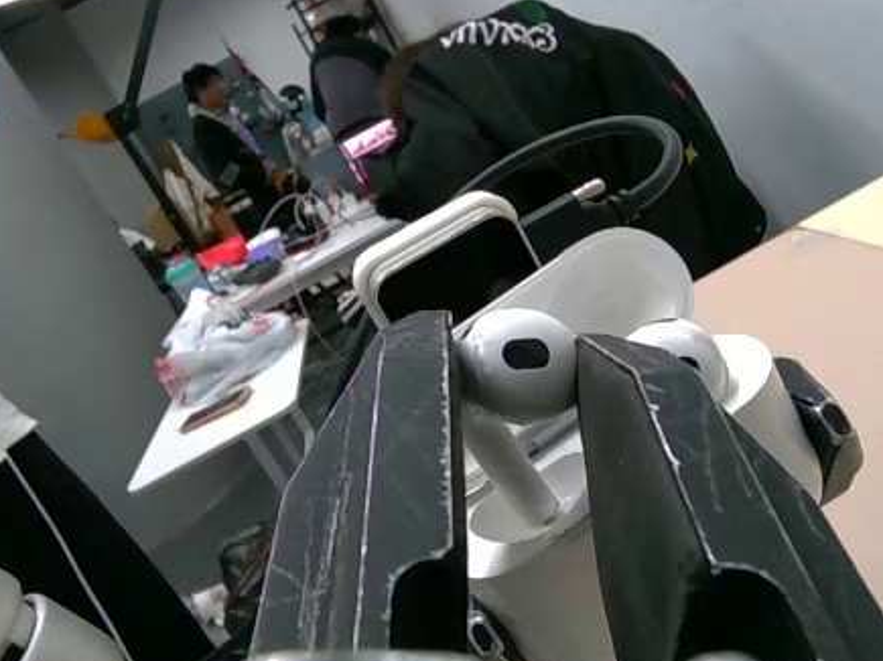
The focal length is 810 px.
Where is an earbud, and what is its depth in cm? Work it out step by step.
Position in the image: (518, 351)
Edges: (516, 309), (516, 422)
Size in the image = 422 - 309 = 113 px
Actual size ≈ 1.5 cm
Depth = focal length · actual size / size in the image = 810 · 1.5 / 113 = 10.8 cm
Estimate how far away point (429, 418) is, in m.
0.070
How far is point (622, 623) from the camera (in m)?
0.075
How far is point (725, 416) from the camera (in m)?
0.073
